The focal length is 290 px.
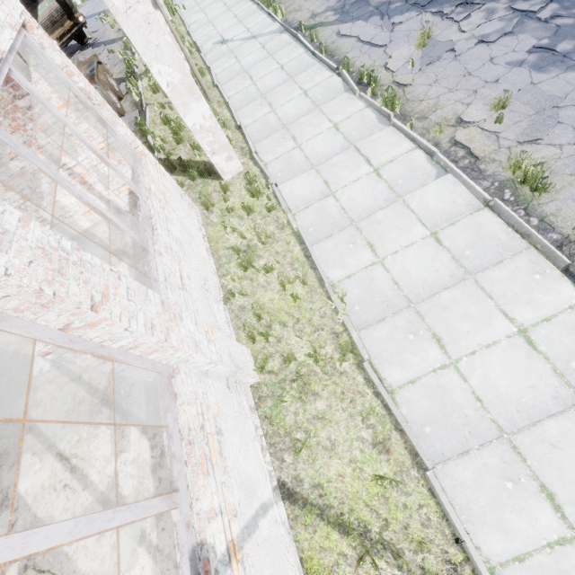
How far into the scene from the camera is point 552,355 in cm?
376

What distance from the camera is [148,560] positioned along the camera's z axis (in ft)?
10.3

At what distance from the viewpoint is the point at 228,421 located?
12.1 ft

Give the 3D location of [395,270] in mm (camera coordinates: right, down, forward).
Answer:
(1870, -287, 4965)

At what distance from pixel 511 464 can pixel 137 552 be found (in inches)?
175

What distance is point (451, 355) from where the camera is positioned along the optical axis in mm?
4133

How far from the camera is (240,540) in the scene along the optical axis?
2811 millimetres

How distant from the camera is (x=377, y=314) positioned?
4.74 metres

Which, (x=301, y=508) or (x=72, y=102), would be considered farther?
(x=72, y=102)

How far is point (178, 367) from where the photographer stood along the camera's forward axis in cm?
326

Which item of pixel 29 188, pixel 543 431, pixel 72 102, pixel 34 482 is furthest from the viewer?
pixel 29 188

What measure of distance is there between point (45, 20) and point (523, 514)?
26358 millimetres

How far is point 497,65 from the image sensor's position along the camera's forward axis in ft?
20.7

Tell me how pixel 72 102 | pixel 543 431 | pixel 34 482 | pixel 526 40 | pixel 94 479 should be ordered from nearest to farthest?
pixel 543 431, pixel 94 479, pixel 34 482, pixel 72 102, pixel 526 40

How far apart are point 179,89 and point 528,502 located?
8.37 m

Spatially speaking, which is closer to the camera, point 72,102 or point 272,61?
point 72,102

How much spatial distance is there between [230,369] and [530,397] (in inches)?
154

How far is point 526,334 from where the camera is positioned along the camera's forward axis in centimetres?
395

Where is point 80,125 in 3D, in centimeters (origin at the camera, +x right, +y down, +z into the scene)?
(-358, -280, 496)

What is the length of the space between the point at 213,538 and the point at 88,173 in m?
6.29

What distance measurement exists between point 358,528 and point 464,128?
7.16 m

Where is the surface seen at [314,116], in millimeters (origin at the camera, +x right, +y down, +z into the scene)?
(700, -4521, 7594)
